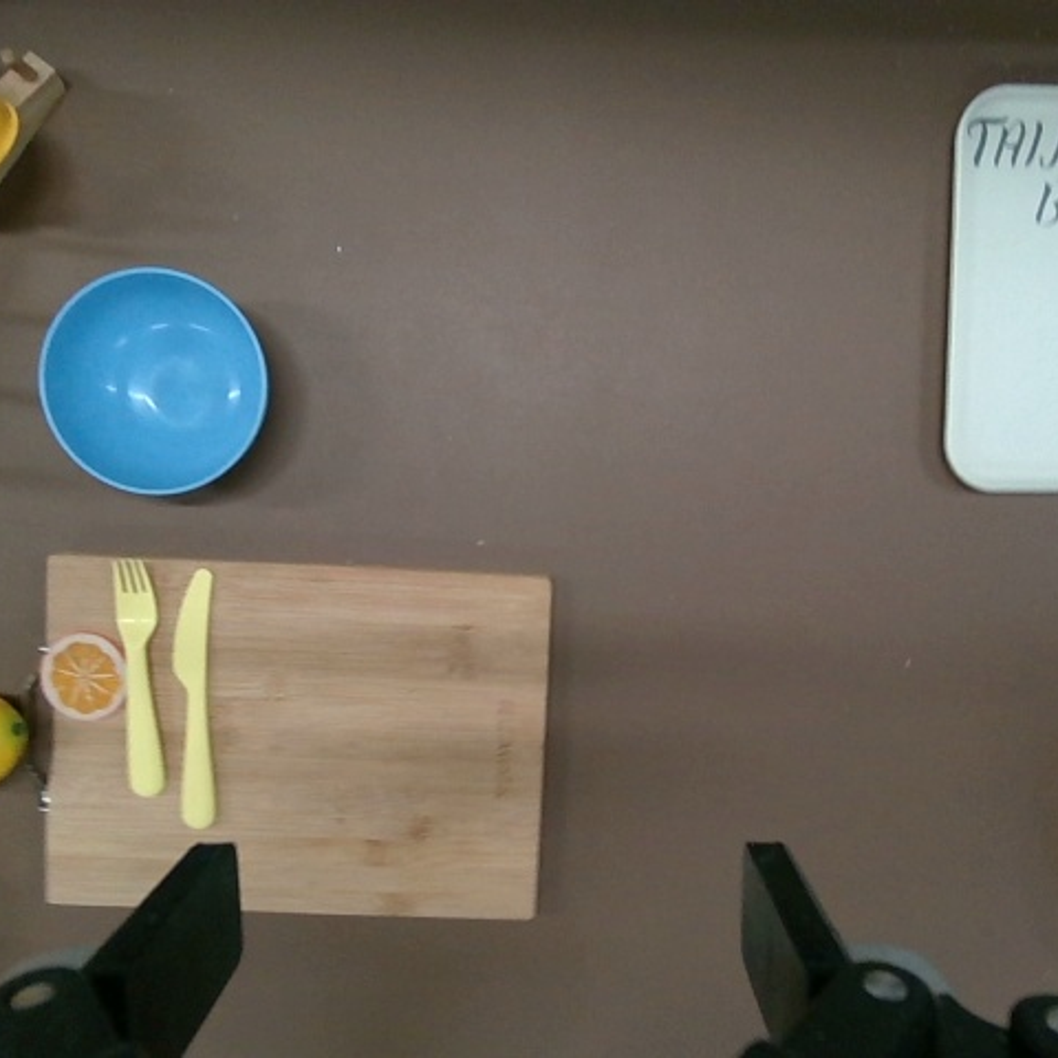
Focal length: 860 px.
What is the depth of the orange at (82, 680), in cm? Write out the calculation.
Real span ≈ 5.6 cm
Opposite edges: (82, 633), (82, 717)
Span in pixels = 717 - 633 = 84 px
Distance = focal length × real span / span in pixels = 860 × 5.6 / 84 = 57.3 cm
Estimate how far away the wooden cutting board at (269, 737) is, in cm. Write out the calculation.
Real span ≈ 32.2 cm
Opposite edges: (55, 728), (540, 750)
Span in pixels = √((540 - 55)² + (750 - 728)²) = 485 px
Distance = focal length × real span / span in pixels = 860 × 32.2 / 485 = 57.1 cm
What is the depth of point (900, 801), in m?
0.601
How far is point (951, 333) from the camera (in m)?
0.575
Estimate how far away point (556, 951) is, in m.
0.599
